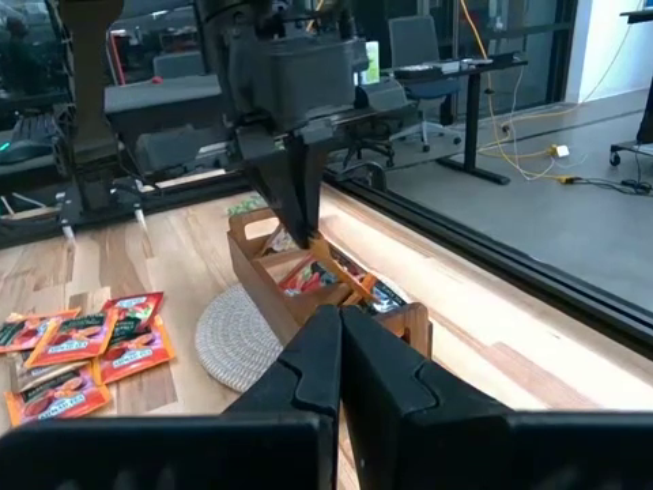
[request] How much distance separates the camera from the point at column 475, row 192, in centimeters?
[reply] 305.3 centimeters
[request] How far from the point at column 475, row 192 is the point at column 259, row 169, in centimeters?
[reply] 298.5 centimeters
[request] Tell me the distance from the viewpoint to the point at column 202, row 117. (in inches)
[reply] 39.9 inches
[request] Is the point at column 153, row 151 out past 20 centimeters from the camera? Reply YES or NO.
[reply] YES
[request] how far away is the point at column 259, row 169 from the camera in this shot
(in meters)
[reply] 0.277 meters
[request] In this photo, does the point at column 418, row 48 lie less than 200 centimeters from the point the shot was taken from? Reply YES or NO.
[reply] NO
